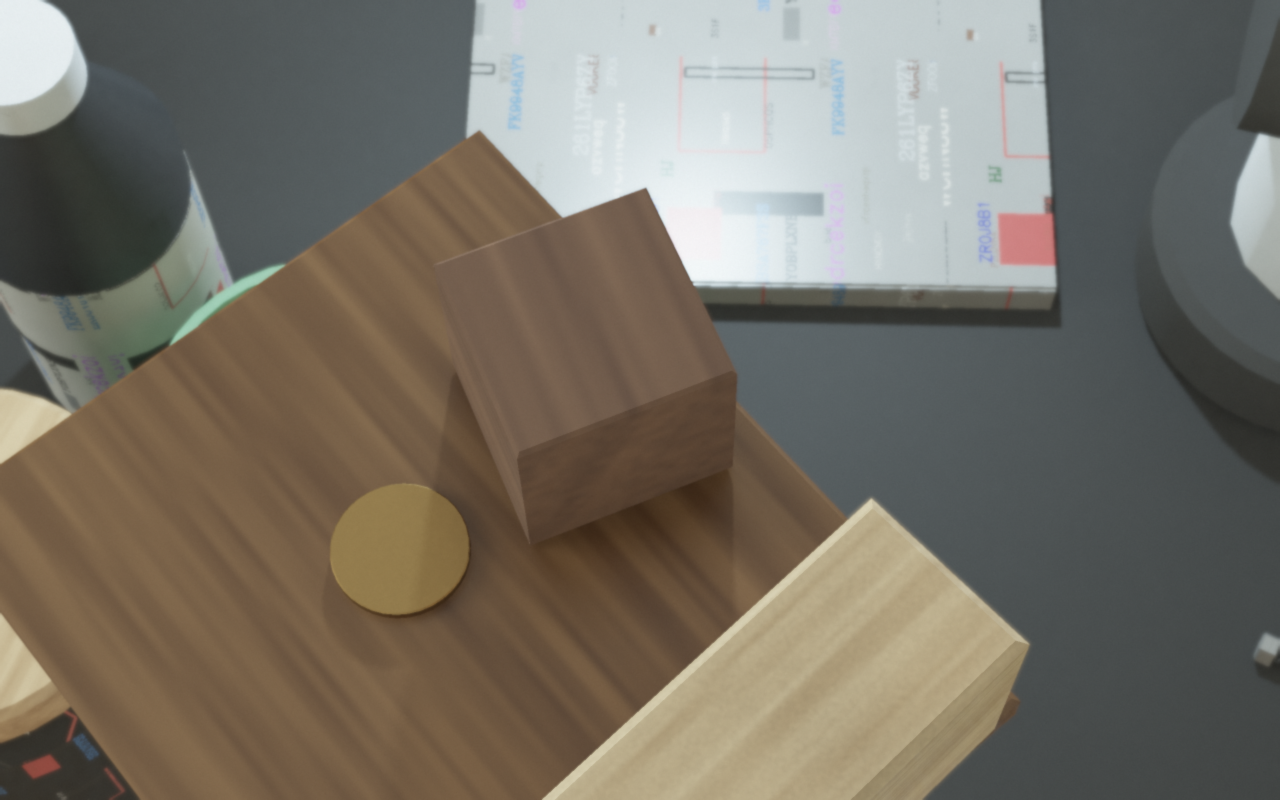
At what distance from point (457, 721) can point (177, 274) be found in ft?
0.99

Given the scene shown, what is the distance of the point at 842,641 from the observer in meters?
0.28

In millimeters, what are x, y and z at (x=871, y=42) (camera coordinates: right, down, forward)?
(72, -111, 710)

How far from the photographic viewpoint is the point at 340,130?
71.3 centimetres

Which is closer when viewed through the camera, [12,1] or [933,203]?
[12,1]

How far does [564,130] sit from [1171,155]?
18.2 cm

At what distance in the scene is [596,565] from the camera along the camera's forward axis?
1.077ft

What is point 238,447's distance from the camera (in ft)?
1.11

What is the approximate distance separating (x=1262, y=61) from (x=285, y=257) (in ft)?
0.99

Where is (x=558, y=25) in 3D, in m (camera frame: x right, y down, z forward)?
(-0.026, -0.117, 0.714)

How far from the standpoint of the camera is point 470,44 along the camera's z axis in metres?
0.73

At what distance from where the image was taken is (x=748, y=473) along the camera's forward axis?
0.33 m

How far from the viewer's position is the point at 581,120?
0.70 metres

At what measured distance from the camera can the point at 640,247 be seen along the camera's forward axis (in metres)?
0.31

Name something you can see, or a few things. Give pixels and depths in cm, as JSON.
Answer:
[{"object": "coin", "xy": [400, 550], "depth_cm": 32.7}, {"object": "block", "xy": [589, 364], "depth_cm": 30.7}]

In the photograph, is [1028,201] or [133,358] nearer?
[133,358]

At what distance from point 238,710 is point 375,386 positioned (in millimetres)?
53

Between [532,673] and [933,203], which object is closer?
[532,673]
